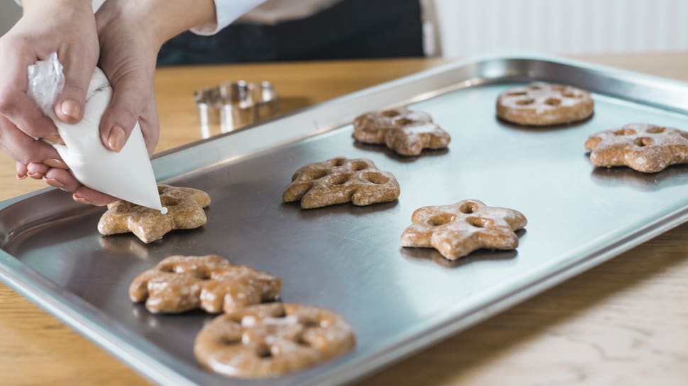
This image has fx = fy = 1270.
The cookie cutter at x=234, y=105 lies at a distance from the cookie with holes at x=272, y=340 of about 50.1 cm.
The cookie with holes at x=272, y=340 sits 66.5 cm from the camera.
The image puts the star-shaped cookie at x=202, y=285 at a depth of 72.9 cm.
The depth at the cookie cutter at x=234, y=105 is 113.8 cm.
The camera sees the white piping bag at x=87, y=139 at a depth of 77.3 cm.
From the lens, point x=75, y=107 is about 75.3 cm away.
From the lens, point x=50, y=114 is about 75.6 cm away.
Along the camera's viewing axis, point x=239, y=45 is 132.6 cm out.
